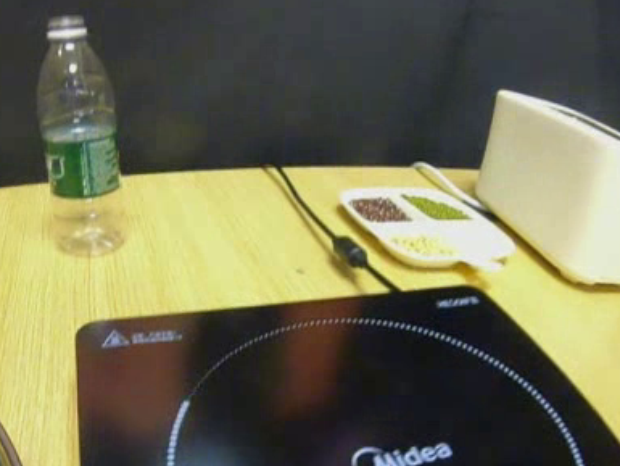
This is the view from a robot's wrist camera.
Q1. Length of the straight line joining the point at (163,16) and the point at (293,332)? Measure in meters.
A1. Just about 0.500m.

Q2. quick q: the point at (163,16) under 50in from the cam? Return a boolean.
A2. true

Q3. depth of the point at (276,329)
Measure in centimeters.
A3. Close to 28.5cm.

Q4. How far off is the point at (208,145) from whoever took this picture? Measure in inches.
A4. I'd estimate 26.9in.

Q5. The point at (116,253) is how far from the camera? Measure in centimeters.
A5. Depth: 42.6cm.

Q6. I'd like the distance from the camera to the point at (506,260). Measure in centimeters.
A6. 50.8cm from the camera.

